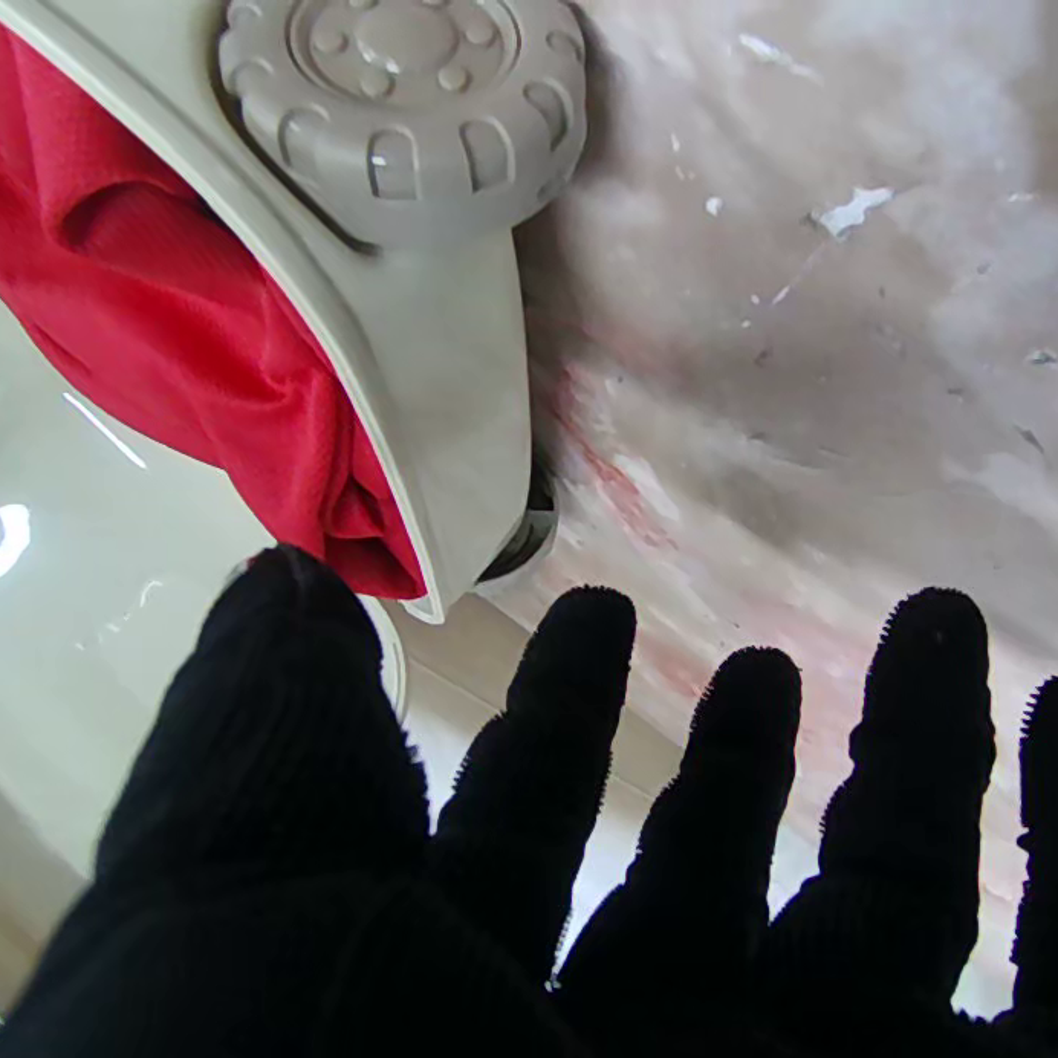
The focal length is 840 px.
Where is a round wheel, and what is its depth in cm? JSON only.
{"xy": [407, 106], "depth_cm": 12.6}
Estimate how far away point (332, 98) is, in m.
0.123
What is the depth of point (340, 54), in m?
0.127
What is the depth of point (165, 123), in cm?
11.7
